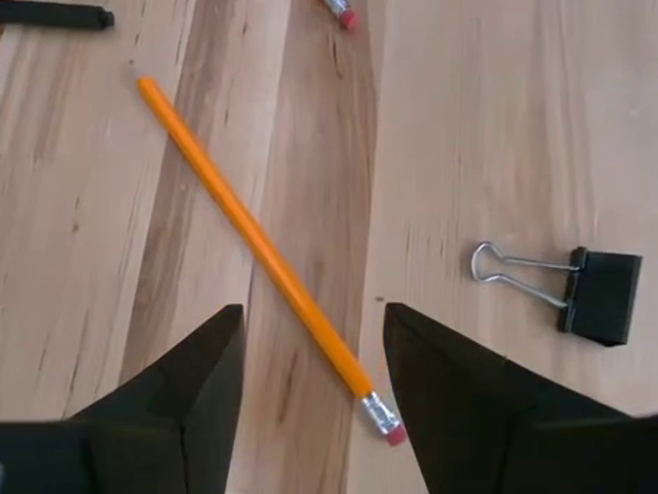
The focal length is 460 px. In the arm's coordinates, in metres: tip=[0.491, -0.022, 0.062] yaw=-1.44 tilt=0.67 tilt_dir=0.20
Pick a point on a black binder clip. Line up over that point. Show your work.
Black binder clip: at (585, 293)
Where the gripper would land: (313, 342)
Error right in the image ~ 0.098 m
Error up in the image ~ 0.017 m
Image right, in the arm's axes = (cos(yaw), sin(yaw)) = (cos(-1.44), sin(-1.44)) = (0.130, -0.991)
Image up, in the arm's axes = (-sin(yaw), cos(yaw)) = (0.991, 0.130)
Move = error right * image right + error up * image up = 0.098 * (0.130, -0.991) + 0.017 * (0.991, 0.130) = (0.030, -0.095) m
Target = tip + move = (0.491, -0.022) + (0.030, -0.095) = (0.521, -0.117) m
Length of the move = sqrt(0.030**2 + (-0.095)**2) = 0.100 m
Lined up to begin with (within 0.02 m)? 0.100 >= 0.02, so no
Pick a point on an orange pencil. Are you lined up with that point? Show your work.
Orange pencil: at (262, 256)
Where the gripper would land: (313, 342)
Error right in the image ~ -0.020 m
Error up in the image ~ 0.032 m
Image right, in the arm's axes = (cos(yaw), sin(yaw)) = (cos(-1.44), sin(-1.44)) = (0.130, -0.991)
Image up, in the arm's axes = (-sin(yaw), cos(yaw)) = (0.991, 0.130)
Move = error right * image right + error up * image up = -0.020 * (0.130, -0.991) + 0.032 * (0.991, 0.130) = (0.029, 0.024) m
Target = tip + move = (0.491, -0.022) + (0.029, 0.024) = (0.520, 0.002) m
Length of the move = sqrt(0.029**2 + 0.024**2) = 0.038 m
Lined up (within 0.02 m)? 0.038 >= 0.02, so no
